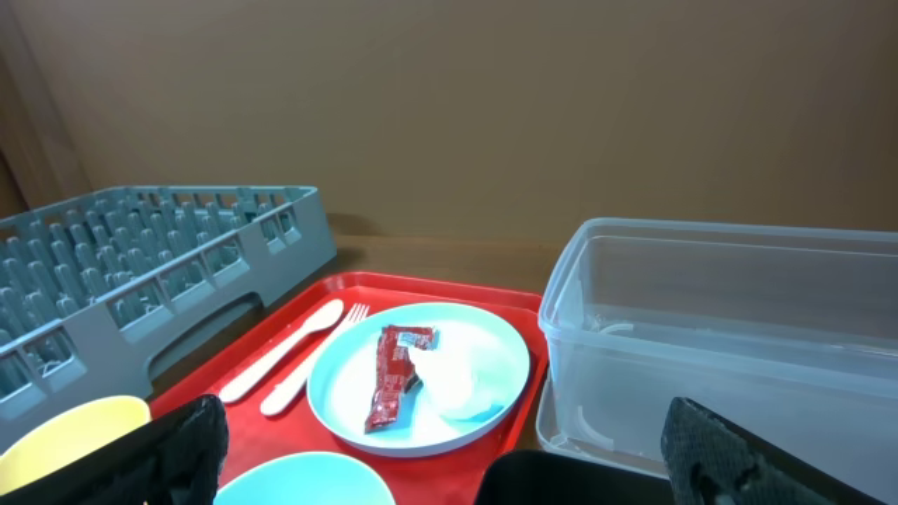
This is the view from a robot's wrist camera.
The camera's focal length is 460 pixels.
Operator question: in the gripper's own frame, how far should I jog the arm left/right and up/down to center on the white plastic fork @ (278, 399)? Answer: Left 14.1 cm; down 20.0 cm.
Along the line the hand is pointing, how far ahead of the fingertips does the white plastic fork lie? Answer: 22.1 cm.
